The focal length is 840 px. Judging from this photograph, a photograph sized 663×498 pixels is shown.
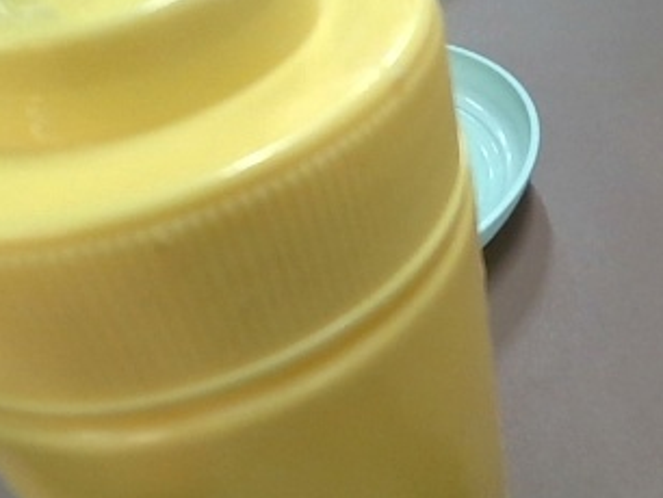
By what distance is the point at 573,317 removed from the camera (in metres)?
0.267

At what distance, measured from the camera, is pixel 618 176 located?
0.321 m

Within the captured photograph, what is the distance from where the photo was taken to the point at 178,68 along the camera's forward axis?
71 millimetres

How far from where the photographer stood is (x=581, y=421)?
0.235 m

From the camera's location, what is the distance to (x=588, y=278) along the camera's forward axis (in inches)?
11.03

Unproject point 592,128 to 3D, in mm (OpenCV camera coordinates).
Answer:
(113, -52, 351)

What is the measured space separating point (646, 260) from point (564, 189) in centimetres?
5.3

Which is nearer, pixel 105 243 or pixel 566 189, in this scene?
pixel 105 243

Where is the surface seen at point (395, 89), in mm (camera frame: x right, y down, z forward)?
(6, -14, 74)

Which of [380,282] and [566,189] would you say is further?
[566,189]

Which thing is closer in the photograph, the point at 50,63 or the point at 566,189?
the point at 50,63

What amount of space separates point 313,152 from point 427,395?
35mm

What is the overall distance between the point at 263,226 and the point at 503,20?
16.20 inches

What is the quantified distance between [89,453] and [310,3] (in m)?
0.047

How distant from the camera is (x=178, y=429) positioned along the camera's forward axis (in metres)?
0.080

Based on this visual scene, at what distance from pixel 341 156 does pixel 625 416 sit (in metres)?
0.190

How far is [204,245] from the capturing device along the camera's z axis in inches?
2.74

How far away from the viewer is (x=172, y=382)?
7.6 cm

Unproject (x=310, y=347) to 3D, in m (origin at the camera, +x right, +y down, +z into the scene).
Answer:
(-0.002, 0.009, 0.079)

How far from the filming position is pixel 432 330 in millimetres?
88
